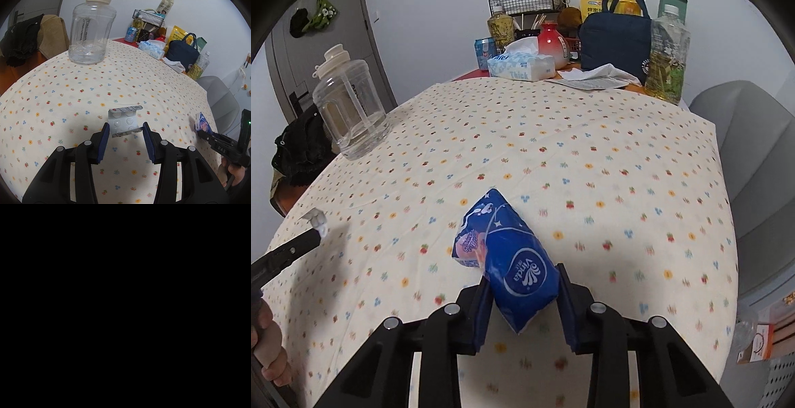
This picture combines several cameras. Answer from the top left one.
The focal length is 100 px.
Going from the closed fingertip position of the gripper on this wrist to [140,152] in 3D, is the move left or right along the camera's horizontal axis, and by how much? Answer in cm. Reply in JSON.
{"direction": "right", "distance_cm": 2.3}

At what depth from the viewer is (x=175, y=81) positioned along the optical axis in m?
0.362

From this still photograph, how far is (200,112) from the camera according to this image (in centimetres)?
19.4

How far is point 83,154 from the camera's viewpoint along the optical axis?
60mm

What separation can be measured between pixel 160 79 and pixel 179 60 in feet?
1.251

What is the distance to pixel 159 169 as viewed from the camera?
0.393 feet

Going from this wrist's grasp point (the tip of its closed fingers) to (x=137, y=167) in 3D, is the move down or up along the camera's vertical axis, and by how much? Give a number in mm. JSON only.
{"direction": "down", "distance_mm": 64}

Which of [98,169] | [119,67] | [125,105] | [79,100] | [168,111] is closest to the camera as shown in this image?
[98,169]

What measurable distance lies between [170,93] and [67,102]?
0.907ft

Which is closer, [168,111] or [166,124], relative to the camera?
[166,124]

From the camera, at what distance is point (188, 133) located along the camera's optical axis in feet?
0.624

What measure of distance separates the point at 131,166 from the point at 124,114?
0.255ft

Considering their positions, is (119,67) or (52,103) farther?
(119,67)

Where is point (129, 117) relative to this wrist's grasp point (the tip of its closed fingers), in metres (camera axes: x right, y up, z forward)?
(0.006, 0.011, 0.005)

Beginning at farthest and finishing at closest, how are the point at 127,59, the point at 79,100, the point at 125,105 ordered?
the point at 127,59
the point at 125,105
the point at 79,100

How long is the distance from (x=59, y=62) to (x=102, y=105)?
196mm

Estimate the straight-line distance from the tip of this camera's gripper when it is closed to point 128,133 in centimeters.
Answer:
1.2

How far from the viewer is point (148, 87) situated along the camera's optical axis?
0.840ft

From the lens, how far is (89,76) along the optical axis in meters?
0.214

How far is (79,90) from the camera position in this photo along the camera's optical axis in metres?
0.177

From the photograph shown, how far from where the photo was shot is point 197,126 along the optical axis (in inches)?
7.47

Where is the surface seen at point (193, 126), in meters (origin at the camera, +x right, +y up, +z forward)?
(0.187, -0.073, 0.212)

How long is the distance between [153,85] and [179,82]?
18.3 cm

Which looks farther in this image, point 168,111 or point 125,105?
point 168,111

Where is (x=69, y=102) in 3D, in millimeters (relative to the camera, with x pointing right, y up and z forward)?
(-101, -4, 152)

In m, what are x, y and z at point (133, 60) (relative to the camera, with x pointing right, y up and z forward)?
(0.032, 0.156, 0.354)

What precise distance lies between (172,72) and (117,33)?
76.4cm
